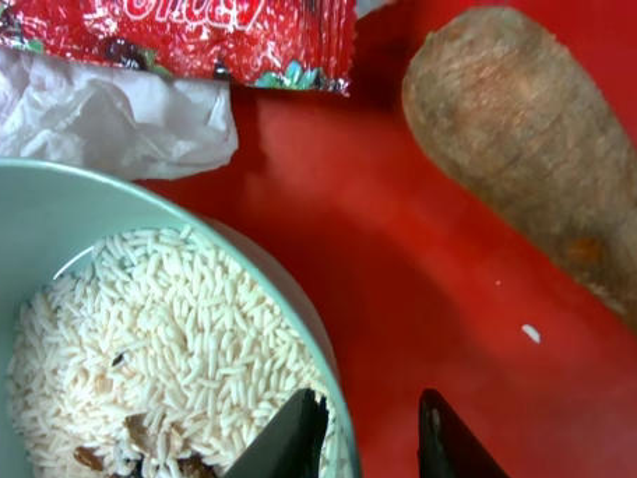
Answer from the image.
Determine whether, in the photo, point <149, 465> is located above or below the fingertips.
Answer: below
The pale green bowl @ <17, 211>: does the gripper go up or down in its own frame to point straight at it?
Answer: up
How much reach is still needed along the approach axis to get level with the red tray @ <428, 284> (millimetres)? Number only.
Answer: 32
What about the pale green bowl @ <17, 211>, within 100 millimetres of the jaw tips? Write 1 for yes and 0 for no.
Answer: 1
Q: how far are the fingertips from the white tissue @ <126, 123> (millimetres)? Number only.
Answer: 83
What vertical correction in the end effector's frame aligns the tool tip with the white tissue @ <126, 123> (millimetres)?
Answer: up 54
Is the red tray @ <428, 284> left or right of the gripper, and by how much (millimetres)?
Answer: right 16
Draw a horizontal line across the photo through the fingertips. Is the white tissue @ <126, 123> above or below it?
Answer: above
